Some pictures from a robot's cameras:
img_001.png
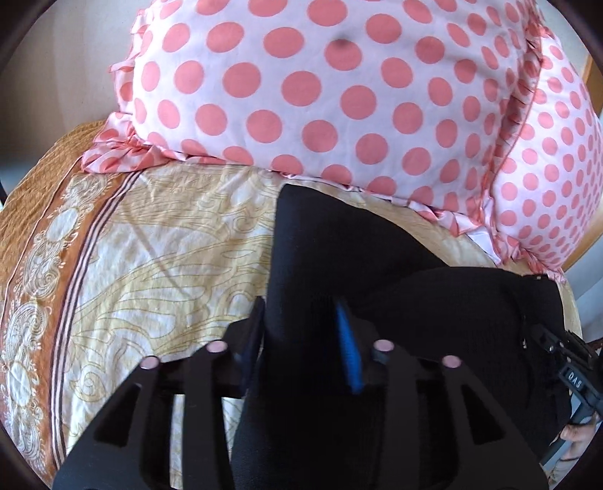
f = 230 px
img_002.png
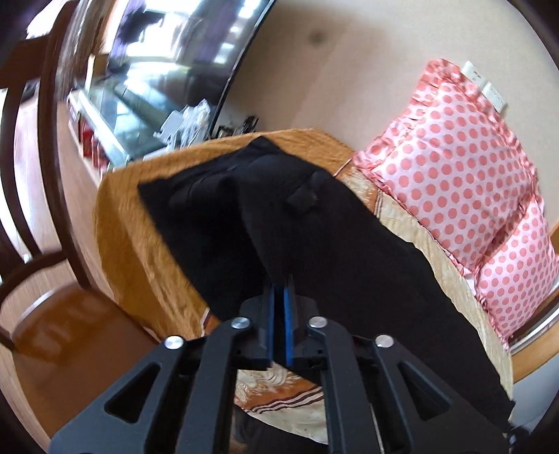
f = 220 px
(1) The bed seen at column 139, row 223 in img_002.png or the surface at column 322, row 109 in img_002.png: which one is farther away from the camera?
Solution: It's the surface at column 322, row 109 in img_002.png.
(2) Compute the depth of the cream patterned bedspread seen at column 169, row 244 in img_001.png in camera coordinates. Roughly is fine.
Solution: It's 14 centimetres away.
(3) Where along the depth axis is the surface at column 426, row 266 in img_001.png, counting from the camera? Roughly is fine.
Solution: Maybe 14 centimetres.
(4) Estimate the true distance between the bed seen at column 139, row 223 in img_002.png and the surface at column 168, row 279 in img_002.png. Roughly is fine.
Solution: It's about 5 centimetres.
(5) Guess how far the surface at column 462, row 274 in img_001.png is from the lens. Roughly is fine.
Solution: It's about 14 centimetres away.
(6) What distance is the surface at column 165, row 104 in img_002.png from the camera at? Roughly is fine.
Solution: 67 centimetres, roughly.
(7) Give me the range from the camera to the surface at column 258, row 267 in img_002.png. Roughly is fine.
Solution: Depth: 13 centimetres.
